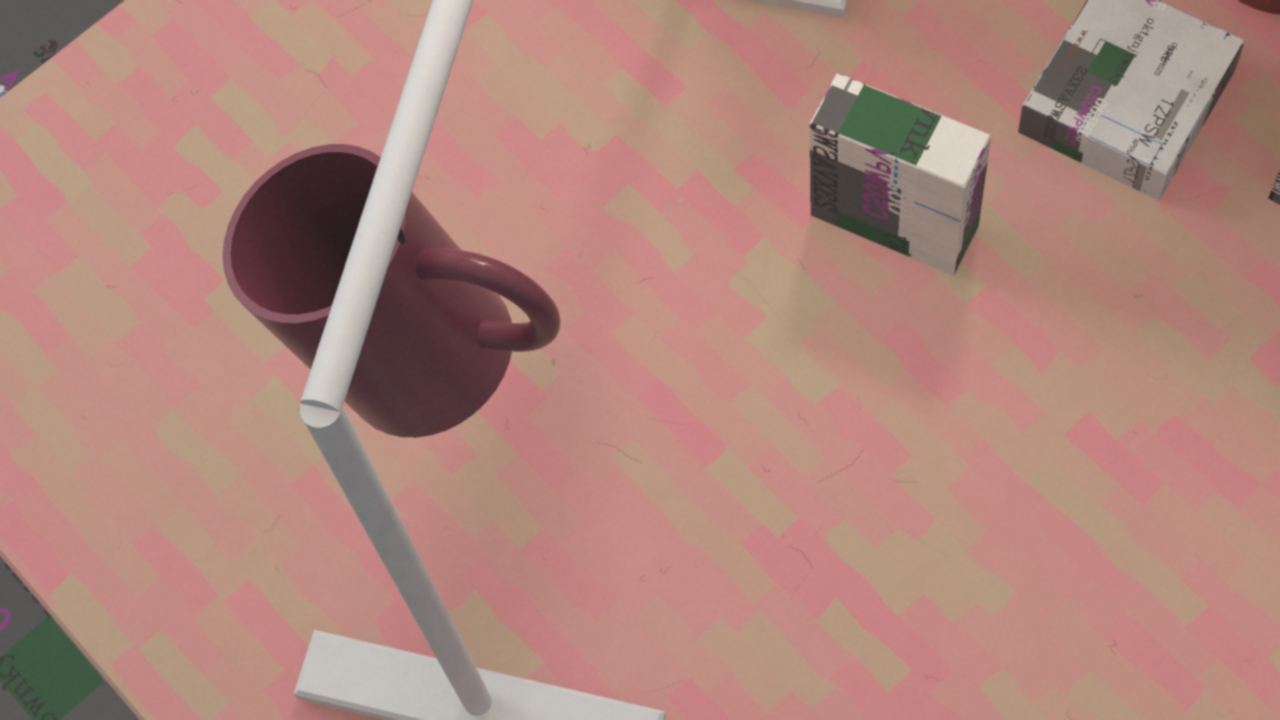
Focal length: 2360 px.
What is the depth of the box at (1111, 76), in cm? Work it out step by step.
Physical span ~ 7.6 cm
Endpoints: (1056, 50), (1204, 121)
Span in the image = sqrt((1204 - 1056)**2 + (121 - 50)**2) = 164 px
Distance from the camera = focal length * physical span / span in the image = 2360 * 7.6 / 164 = 109.4 cm
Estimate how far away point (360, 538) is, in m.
1.07
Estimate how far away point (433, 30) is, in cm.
74.3
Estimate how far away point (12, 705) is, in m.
2.00
